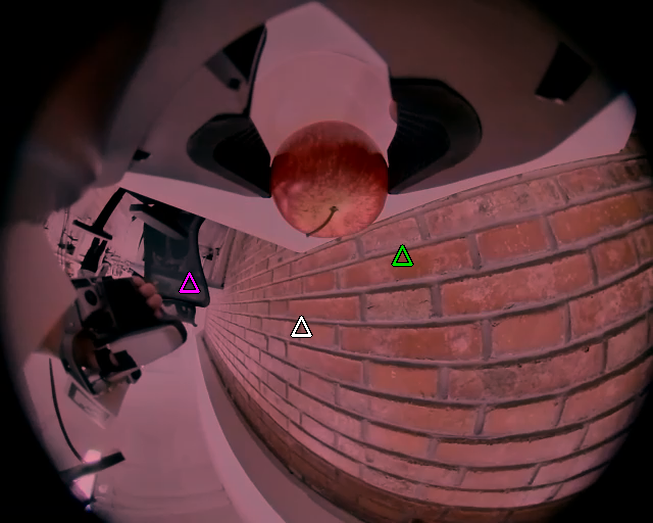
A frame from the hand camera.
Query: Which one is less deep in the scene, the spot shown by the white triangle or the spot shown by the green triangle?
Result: The spot shown by the green triangle sits closer.
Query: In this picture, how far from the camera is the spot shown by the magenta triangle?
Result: The camera is 655mm from the spot shown by the magenta triangle.
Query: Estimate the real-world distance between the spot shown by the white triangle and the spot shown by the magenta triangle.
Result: I'd say 738mm.
